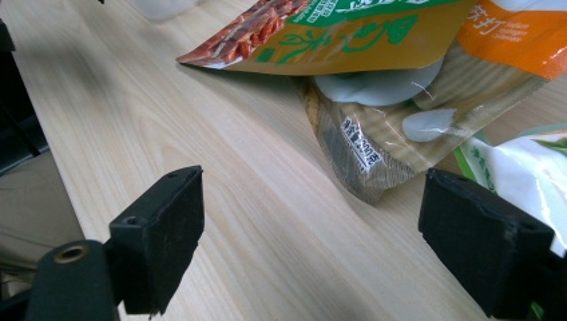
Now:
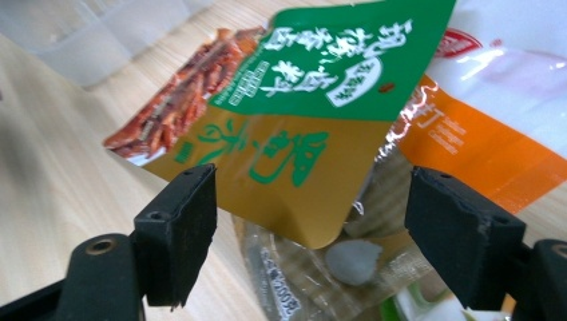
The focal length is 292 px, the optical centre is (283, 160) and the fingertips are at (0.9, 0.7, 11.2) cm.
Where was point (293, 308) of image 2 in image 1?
[374, 160]
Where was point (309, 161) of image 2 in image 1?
[401, 31]
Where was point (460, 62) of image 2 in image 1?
out of view
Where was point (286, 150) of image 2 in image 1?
[377, 31]
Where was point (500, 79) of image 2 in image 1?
out of view
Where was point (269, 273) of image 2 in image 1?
[350, 138]
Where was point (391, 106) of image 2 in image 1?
out of view
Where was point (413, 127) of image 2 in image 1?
[477, 35]
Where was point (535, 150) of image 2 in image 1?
out of view
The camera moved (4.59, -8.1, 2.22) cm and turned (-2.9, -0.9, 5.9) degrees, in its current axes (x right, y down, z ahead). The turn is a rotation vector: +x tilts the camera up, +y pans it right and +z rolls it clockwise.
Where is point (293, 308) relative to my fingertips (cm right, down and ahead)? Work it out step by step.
Match in image 1: (374, 160)
Lens distortion: small
With the camera's turn undone = (374, 160) rotated by (2.9, 0.9, -5.9) degrees = (378, 136)
Shift in y = 136 - 308 = -172 px
Pixels from centre = 136 - 160 = -24 px
Depth = (focal length · move down - pixels from centre · move ahead) / shift = (292 · (-8.1) - (-24) · 2.22) / (-172) = (-2365.2 - (-53.28)) / (-172) = -2311.92 / (-172) = 13.4 cm
Right of the camera = (x - centre x) · depth / focal length = (293 - 283) · 13.4 / 292 = 0.5 cm
Down from the camera = (y - centre y) · depth / focal length = (308 - 160) · 13.4 / 292 = 6.8 cm
Offset = (right, down, depth) - fingertips = (0.5, 6.8, 13.4) - (0.9, 0.7, 11.2) = (-0.4, 6.1, 2.2) cm
Between the fingers? no
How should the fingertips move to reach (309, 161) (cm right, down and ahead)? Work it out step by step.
Match in image 1: (401, 31)
Lens distortion: small
With the camera's turn undone = (401, 31) rotated by (2.9, 0.9, -5.9) degrees = (394, 0)
Shift in y = 0 - 161 = -161 px
Pixels from centre = 0 - 160 = -160 px
Depth = (focal length · move down - pixels from centre · move ahead) / shift = (292 · (-8.1) - (-160) · 2.22) / (-161) = (-2365.2 - (-355.2)) / (-161) = -2010 / (-161) = 12.5 cm
Right of the camera = (x - centre x) · depth / focal length = (309 - 283) · 12.5 / 292 = 1.1 cm
Down from the camera = (y - centre y) · depth / focal length = (161 - 160) · 12.5 / 292 = 0.0 cm
Offset = (right, down, depth) - fingertips = (1.1, 0.0, 12.5) - (0.9, 0.7, 11.2) = (0.2, -0.7, 1.3) cm
Between the fingers? maybe
